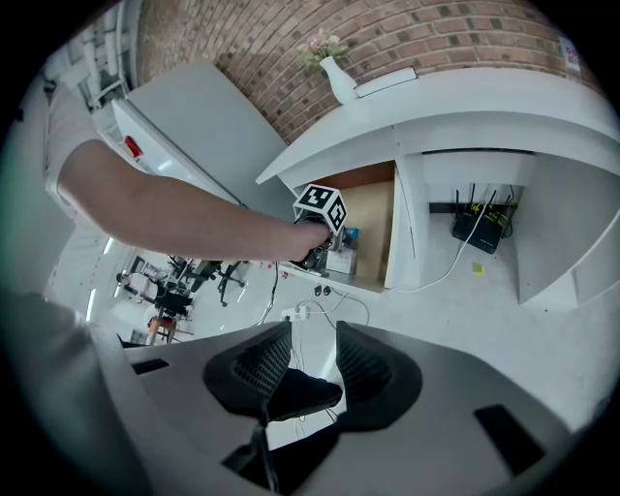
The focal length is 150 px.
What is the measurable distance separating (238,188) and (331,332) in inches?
38.50

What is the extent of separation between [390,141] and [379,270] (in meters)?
0.30

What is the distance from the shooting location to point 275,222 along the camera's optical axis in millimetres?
225

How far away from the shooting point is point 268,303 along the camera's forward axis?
4.144 ft

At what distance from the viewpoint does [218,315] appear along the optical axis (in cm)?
170.0

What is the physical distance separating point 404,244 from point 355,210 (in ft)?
0.64

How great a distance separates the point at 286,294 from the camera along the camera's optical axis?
1.20 meters

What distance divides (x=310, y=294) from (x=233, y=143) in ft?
3.54

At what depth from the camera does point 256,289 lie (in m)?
1.50

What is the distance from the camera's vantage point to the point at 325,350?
77.3cm

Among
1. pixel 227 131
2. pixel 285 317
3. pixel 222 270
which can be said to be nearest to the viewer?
pixel 227 131

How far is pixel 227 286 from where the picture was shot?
6.356 feet

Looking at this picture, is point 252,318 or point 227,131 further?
point 252,318

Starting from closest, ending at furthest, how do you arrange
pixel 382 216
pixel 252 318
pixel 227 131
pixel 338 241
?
pixel 338 241 < pixel 382 216 < pixel 227 131 < pixel 252 318

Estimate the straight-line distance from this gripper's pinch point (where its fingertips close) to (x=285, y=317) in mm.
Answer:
1083

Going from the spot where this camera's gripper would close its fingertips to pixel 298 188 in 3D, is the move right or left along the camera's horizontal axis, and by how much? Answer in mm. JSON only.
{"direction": "left", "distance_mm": 37}

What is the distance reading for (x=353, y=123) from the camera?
20.3cm

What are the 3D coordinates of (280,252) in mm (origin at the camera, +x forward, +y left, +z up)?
(240, 53, -10)

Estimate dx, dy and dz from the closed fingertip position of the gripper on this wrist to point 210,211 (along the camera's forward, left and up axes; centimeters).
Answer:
(5.0, 11.8, 9.6)

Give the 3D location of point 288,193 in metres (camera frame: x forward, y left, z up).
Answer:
(0.906, 0.154, 0.343)

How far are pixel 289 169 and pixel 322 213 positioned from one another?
227 millimetres

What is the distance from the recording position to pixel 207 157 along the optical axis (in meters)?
0.55

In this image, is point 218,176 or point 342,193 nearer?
point 342,193

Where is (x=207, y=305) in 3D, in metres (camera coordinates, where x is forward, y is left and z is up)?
(2.057, 1.751, -0.995)

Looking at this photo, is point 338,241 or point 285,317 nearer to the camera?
point 338,241

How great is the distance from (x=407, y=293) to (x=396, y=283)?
54.5 cm

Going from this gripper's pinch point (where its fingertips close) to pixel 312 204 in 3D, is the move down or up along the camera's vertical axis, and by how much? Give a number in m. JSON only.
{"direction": "up", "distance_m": 0.126}
